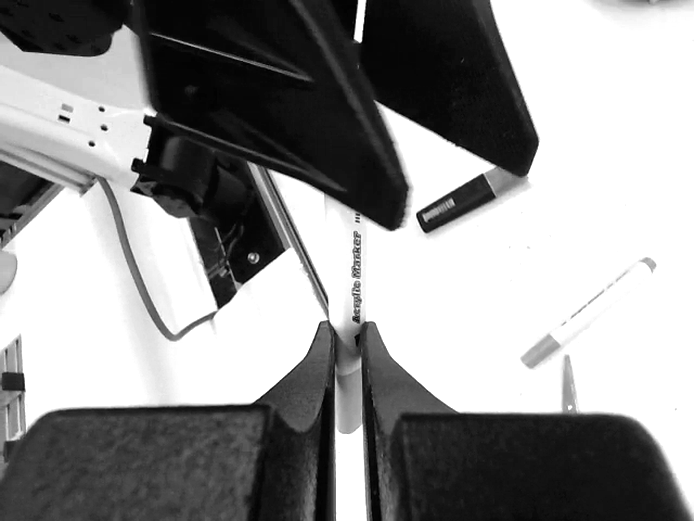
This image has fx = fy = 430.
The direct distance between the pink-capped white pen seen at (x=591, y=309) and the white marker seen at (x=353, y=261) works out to 0.275 m.
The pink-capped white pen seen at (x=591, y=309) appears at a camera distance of 0.327 m.
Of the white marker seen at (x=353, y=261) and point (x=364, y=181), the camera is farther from the white marker seen at (x=353, y=261).
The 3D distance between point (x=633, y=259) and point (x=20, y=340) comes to 0.860 m.
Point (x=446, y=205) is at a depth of 0.399 m.
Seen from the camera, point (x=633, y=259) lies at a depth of 0.329 m.
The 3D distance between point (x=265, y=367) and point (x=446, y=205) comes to 0.249 m.
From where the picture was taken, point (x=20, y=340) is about 0.693 m away.
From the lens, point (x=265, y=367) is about 0.454 m away.
